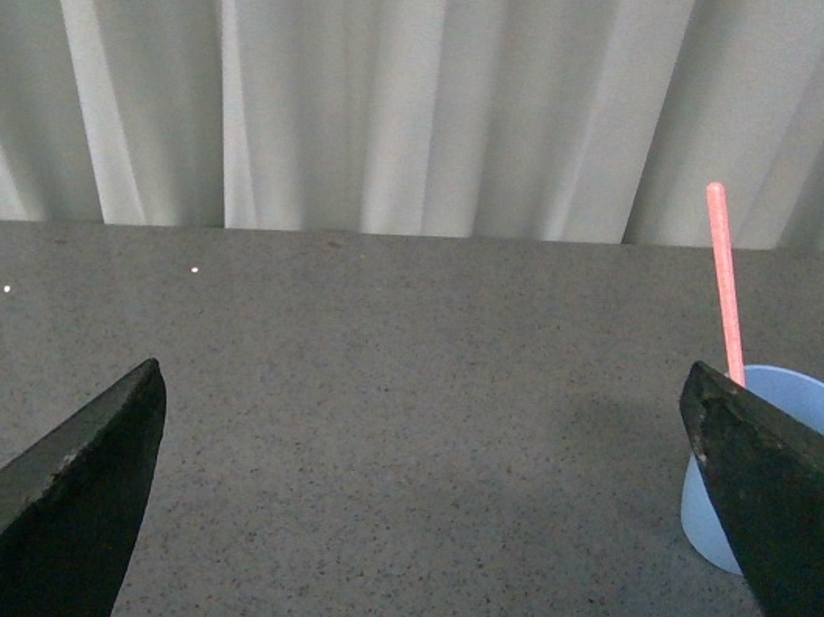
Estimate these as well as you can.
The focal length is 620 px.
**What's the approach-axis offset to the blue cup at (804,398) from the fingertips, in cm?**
about 18.0 centimeters

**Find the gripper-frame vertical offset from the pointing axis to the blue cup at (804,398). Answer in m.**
0.174 meters down

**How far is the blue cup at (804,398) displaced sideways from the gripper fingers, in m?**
0.241 meters right

